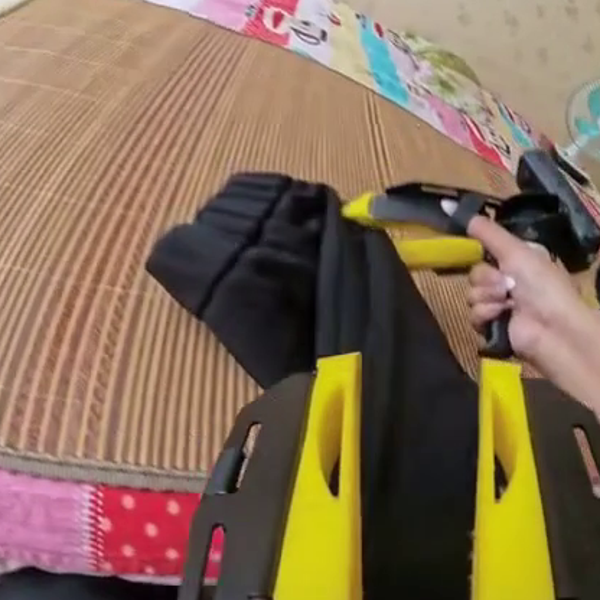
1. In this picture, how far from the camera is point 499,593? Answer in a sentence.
Relative to the camera, point 499,593 sits at a depth of 50 millimeters.
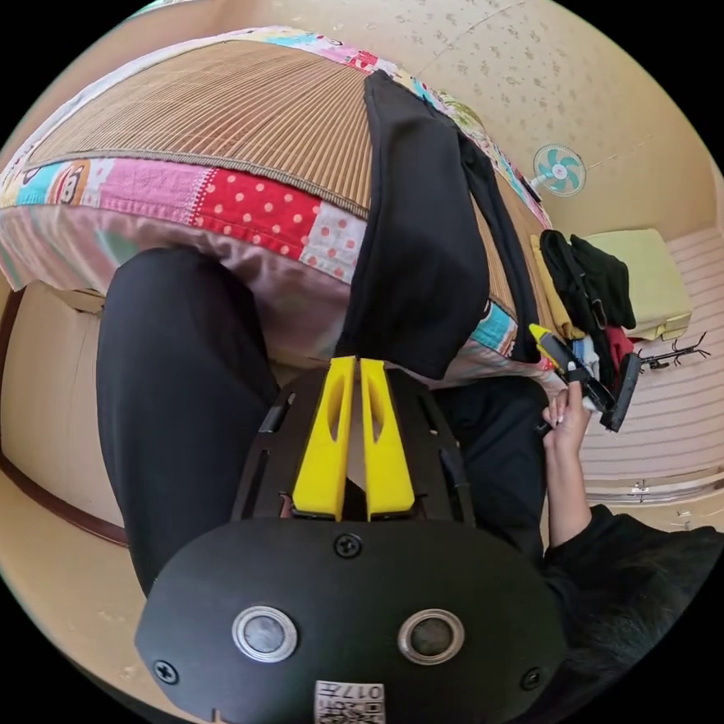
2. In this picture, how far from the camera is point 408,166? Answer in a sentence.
Relative to the camera, point 408,166 sits at a depth of 285 millimeters.
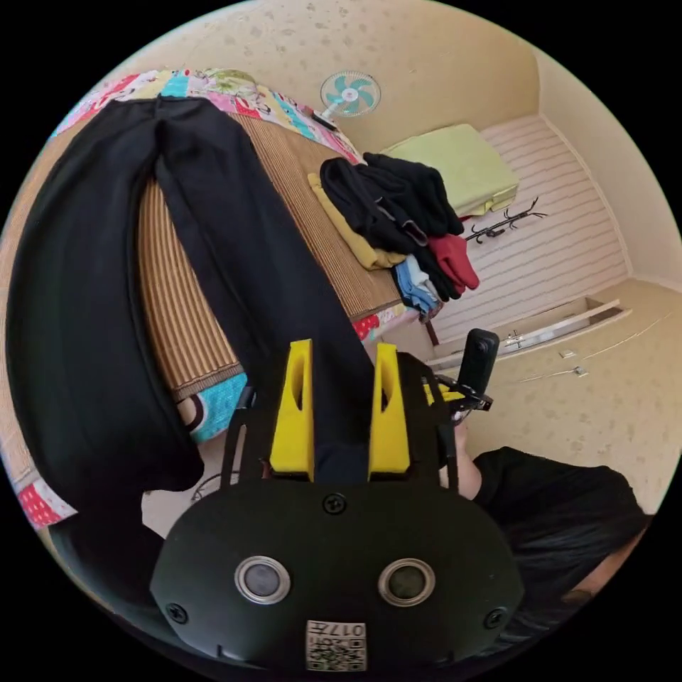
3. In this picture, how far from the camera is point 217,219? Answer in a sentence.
Relative to the camera, point 217,219 sits at a depth of 256 millimeters.
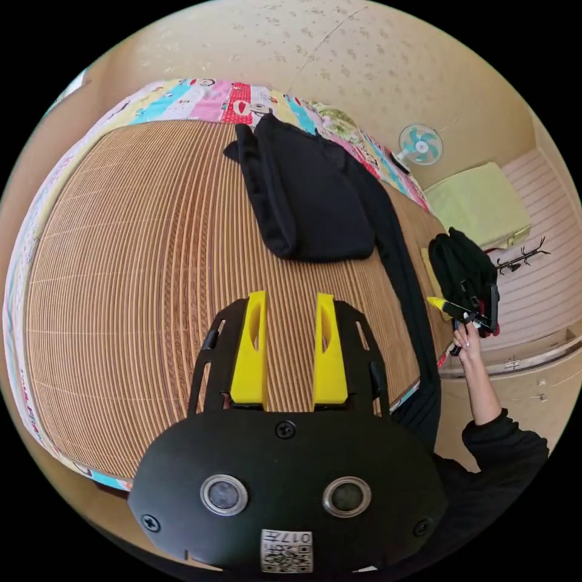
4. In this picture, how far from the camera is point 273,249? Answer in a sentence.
Relative to the camera, point 273,249 sits at a depth of 274 millimeters.
